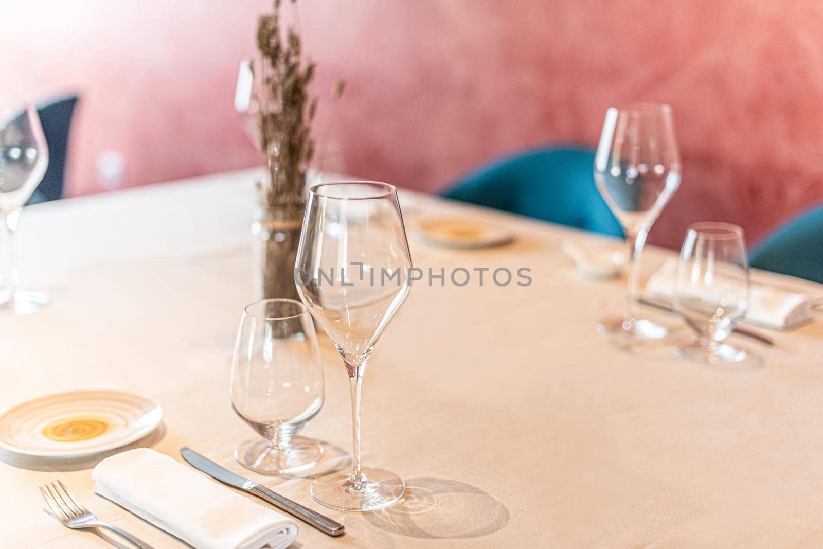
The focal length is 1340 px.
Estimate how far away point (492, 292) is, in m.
1.467
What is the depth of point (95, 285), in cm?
147.0
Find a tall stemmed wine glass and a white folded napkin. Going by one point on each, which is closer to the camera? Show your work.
Tall stemmed wine glass: at (354, 307), depth: about 100.2 cm
White folded napkin: at (759, 300), depth: about 137.5 cm
Depths: 100.2 < 137.5
Closer: tall stemmed wine glass
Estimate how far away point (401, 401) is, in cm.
119.7
